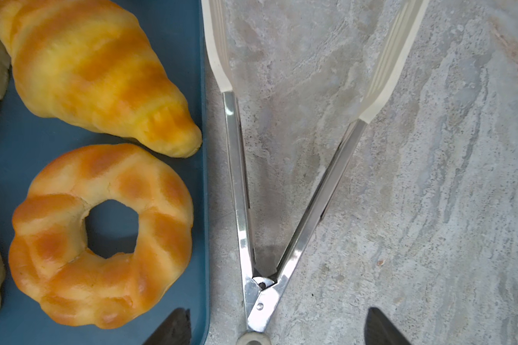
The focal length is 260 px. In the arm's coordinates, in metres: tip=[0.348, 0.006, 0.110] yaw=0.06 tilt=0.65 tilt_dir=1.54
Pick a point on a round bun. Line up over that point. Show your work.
Round bun: at (86, 288)
Spot straight below the gripper: (259, 280)
Offset right in the picture: about -0.102 m
Offset up in the picture: about -0.001 m
Picture right, in the arm's axes = (cos(yaw), sin(yaw)) = (cos(0.06), sin(0.06)) = (0.998, 0.060)
Picture up, in the arm's axes = (-sin(yaw), cos(yaw)) = (-0.060, 0.998)
Move = offset right * picture right + offset up * picture up = -0.102 * (0.998, 0.060) + (-0.001) * (-0.060, 0.998) = (-0.102, -0.007) m
Target = tip + move = (0.348, 0.006) + (-0.102, -0.007) = (0.246, -0.001) m
Distance to move = sqrt((-0.102)^2 + (-0.007)^2) = 0.102 m
Already lined up (within 0.02 m)? 0.102 >= 0.02, so no
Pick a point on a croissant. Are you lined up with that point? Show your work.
Croissant: at (89, 74)
Spot straight below the gripper: (259, 280)
Offset right in the picture: about -0.098 m
Offset up in the picture: about 0.113 m
Picture right, in the arm's axes = (cos(yaw), sin(yaw)) = (cos(0.06), sin(0.06)) = (0.998, 0.060)
Picture up, in the arm's axes = (-sin(yaw), cos(yaw)) = (-0.060, 0.998)
Move = offset right * picture right + offset up * picture up = -0.098 * (0.998, 0.060) + 0.113 * (-0.060, 0.998) = (-0.105, 0.107) m
Target = tip + move = (0.348, 0.006) + (-0.105, 0.107) = (0.243, 0.113) m
Distance to move = sqrt((-0.105)^2 + 0.107^2) = 0.150 m
Lined up (within 0.02 m)? 0.150 >= 0.02, so no
